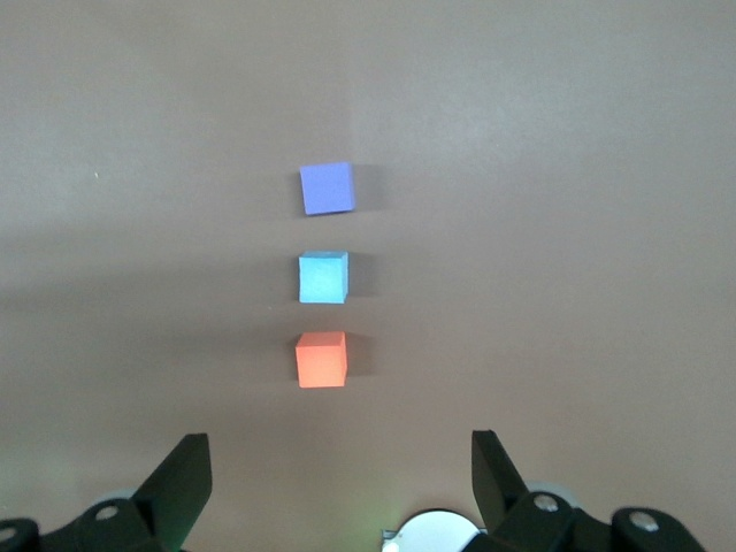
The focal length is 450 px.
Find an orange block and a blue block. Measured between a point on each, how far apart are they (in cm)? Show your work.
Orange block: pixel (320, 350), depth ~ 61.5 cm
Blue block: pixel (323, 269), depth ~ 57.8 cm
Difference across the image ~ 11.1 cm
Depth difference = 61.5 - 57.8 = 3.7 cm
Distance = sqrt(difference across the image**2 + depth difference**2) = sqrt(11.1**2 + 3.7**2) = 11.7 cm
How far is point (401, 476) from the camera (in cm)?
71.6
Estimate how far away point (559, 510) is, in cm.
10.1
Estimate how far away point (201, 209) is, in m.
0.64
